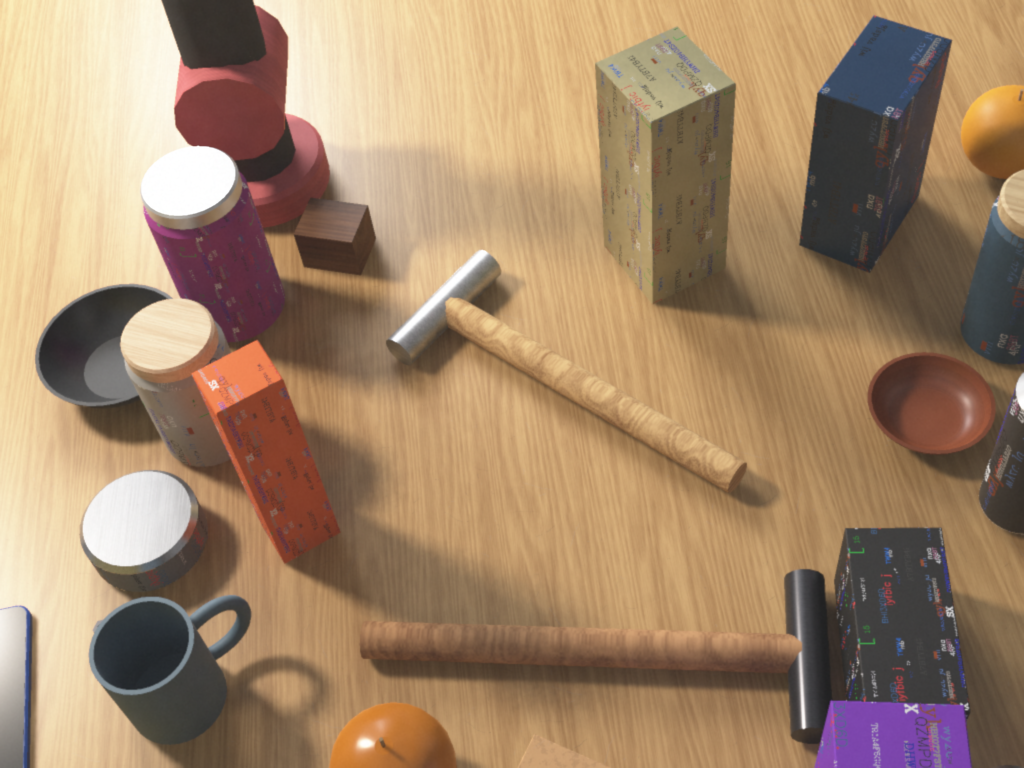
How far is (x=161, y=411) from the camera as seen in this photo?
38.36 inches

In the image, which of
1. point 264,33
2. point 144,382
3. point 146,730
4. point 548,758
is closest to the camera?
point 548,758

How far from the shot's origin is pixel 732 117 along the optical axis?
0.972 metres

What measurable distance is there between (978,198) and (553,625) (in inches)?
20.07

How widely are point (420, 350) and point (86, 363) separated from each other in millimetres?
271

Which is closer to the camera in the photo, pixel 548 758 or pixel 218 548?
pixel 548 758

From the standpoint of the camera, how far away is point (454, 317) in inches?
42.18

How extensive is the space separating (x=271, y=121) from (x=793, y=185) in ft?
1.415

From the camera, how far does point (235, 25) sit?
1.038 metres

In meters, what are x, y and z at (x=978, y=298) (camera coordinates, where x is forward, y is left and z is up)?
(0.993, -0.336, 0.062)

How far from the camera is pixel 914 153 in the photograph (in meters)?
1.049

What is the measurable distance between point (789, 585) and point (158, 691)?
0.410 metres

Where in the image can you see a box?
(872, 141)

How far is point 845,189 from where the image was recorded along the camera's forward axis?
1.035m

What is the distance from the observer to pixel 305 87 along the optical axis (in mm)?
1277

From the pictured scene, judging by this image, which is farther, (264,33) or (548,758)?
(264,33)

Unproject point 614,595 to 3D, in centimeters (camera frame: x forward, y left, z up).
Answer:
(94.3, -7.0, -14.5)

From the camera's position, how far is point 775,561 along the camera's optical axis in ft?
3.109
